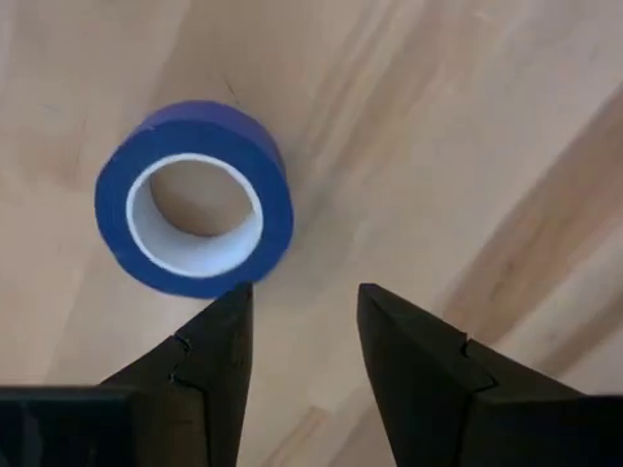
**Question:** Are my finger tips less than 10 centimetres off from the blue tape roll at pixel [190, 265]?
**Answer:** Yes.

